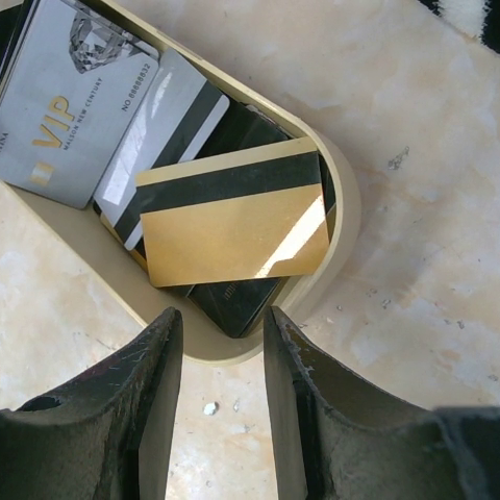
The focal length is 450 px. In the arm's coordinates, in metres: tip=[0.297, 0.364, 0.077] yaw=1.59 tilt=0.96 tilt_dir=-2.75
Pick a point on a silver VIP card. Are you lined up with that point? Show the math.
Silver VIP card: pixel (85, 67)
Going straight down, the gripper lands at: (285, 298)
Gap right in the image ≈ -0.080 m
Gap up in the image ≈ 0.104 m
Image right, in the arm's axes = (cos(yaw), sin(yaw)) = (cos(1.59), sin(1.59)) = (-0.019, 1.000)
Image up, in the arm's axes = (-sin(yaw), cos(yaw)) = (-1.000, -0.019)
Move = gap right × image right + gap up × image up = -0.080 × (-0.019, 1.000) + 0.104 × (-1.000, -0.019) = (-0.102, -0.082) m
New position = tip + move = (0.297, 0.364) + (-0.102, -0.082) = (0.195, 0.282) m
Distance to move = √((-0.102)² + (-0.082)²) = 0.131 m
Lined up (within 0.02 m)? 0.131 ≥ 0.02, so no
